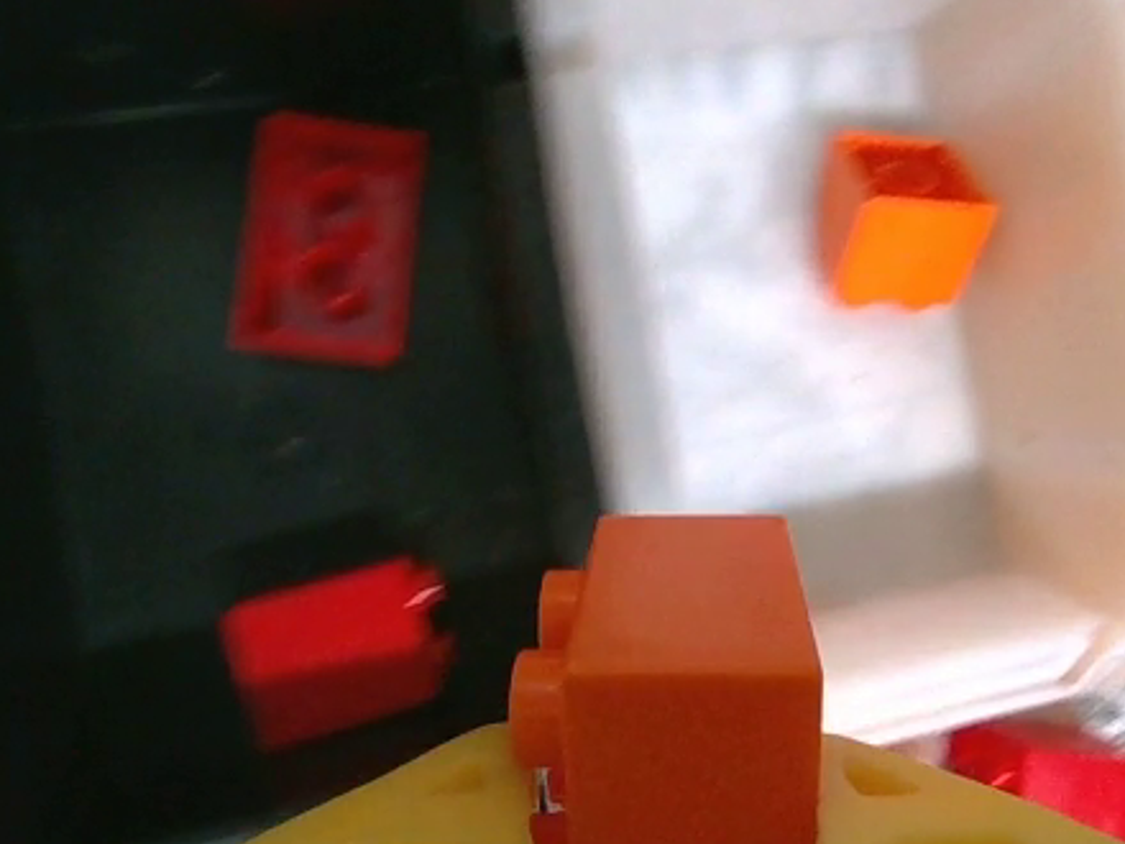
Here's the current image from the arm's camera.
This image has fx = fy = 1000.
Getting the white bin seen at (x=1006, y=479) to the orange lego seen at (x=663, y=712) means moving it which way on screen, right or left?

left

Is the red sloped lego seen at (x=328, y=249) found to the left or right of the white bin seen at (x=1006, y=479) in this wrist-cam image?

left

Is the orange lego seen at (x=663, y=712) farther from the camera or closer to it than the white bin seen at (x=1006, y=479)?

closer

